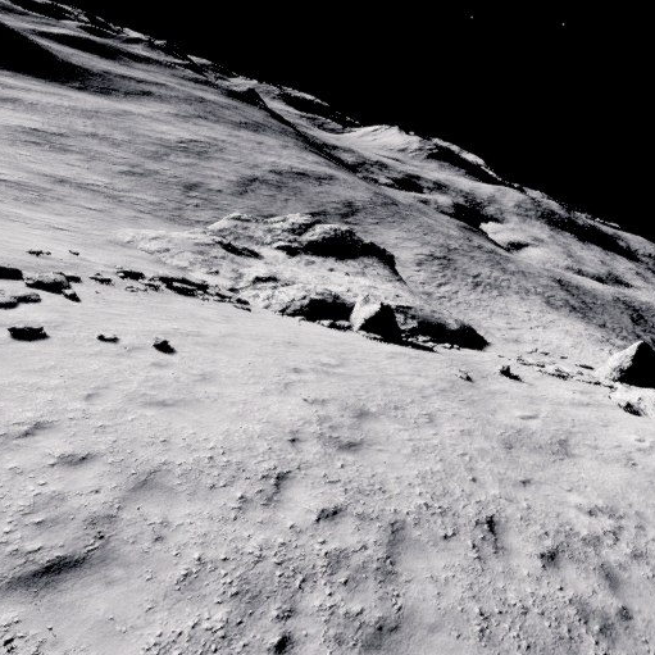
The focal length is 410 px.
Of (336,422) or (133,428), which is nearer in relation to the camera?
(133,428)

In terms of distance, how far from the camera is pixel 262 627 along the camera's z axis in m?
4.62

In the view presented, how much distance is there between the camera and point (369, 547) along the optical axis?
6269mm

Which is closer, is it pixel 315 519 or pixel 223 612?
pixel 223 612

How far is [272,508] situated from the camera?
6406mm

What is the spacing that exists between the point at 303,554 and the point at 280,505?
95cm

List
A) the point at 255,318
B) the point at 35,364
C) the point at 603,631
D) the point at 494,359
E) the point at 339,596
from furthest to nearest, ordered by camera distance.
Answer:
the point at 494,359 → the point at 255,318 → the point at 35,364 → the point at 603,631 → the point at 339,596

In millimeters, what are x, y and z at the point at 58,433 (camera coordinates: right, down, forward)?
(-4436, 1761, 6561)

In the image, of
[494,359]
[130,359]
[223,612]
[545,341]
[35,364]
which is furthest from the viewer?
[545,341]

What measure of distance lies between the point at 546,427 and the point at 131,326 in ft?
43.6

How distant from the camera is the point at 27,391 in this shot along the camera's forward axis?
24.5ft

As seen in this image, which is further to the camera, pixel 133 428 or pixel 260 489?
pixel 133 428

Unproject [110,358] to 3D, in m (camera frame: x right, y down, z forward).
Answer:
(-5.21, 0.76, 9.74)

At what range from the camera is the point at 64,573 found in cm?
451

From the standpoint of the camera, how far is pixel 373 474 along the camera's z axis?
8042mm

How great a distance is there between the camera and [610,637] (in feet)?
19.7

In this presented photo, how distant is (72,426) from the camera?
6.85 m

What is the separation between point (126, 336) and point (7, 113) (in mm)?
75436

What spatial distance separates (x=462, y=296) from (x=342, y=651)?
52.5 metres

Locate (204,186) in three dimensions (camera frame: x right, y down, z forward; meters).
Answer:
(-18.06, -20.42, 61.41)

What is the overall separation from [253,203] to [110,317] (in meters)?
53.3

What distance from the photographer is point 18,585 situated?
13.9 feet

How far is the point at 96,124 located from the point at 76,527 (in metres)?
87.4
